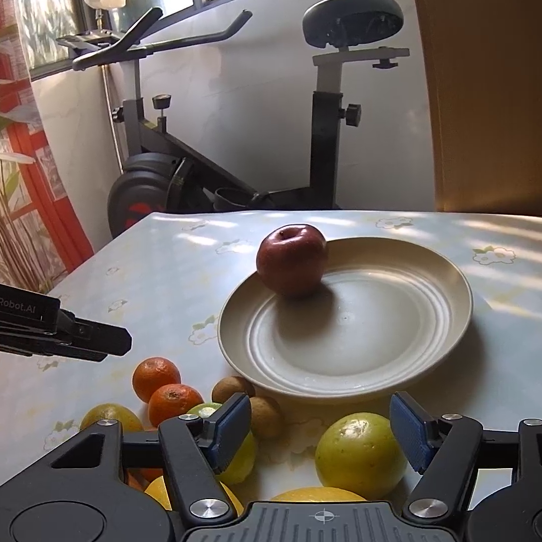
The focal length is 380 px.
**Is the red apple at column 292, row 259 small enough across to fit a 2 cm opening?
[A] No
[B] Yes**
[A]

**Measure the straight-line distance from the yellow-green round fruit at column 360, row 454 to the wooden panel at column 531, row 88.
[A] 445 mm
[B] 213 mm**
[A]

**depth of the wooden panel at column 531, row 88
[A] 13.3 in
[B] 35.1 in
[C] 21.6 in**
[A]

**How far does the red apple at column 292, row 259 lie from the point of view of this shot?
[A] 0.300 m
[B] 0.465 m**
[A]

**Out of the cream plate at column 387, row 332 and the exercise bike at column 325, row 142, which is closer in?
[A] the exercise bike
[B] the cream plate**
[B]

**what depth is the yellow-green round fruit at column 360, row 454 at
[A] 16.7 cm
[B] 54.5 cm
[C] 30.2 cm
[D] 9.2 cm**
[A]

